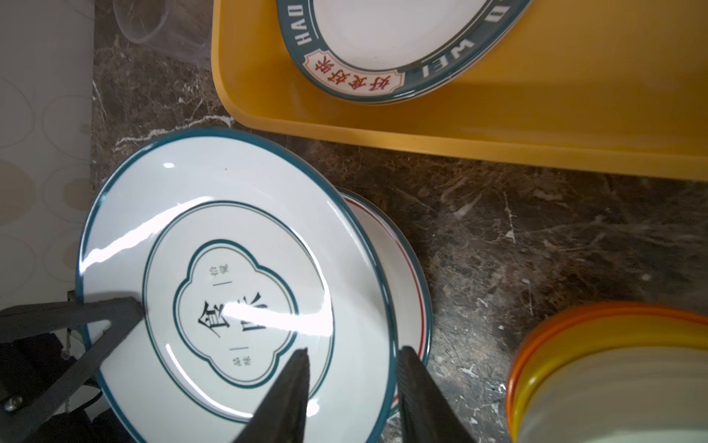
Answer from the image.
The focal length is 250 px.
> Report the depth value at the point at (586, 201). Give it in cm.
15.7 cm
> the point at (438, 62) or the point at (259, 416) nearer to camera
the point at (259, 416)
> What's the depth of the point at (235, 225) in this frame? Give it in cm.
14.3 cm
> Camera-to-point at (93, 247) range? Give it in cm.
15.4 cm
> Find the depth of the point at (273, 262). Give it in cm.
14.0 cm
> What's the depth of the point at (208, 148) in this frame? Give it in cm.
12.7 cm
